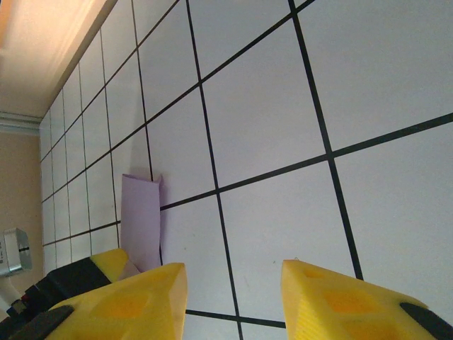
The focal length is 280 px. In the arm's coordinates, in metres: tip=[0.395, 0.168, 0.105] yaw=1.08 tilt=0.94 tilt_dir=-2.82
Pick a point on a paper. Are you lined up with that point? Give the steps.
Paper: pixel (140, 212)
Where the gripper would land if lowered vertically: (347, 246)
Error right in the picture ≈ -0.235 m
Error up in the picture ≈ 0.020 m
Picture right, in the arm's axes = (cos(yaw), sin(yaw)) = (cos(1.08), sin(1.08)) = (0.471, 0.882)
Picture up, in the arm's axes = (-sin(yaw), cos(yaw)) = (-0.882, 0.471)
Move = error right × picture right + error up × picture up = -0.235 × (0.471, 0.882) + 0.020 × (-0.882, 0.471) = (-0.128, -0.198) m
Target = tip + move = (0.395, 0.168) + (-0.128, -0.198) = (0.267, -0.030) m
Length of the move = √((-0.128)² + (-0.198)²) = 0.236 m
Lined up (within 0.02 m)? 0.236 ≥ 0.02, so no
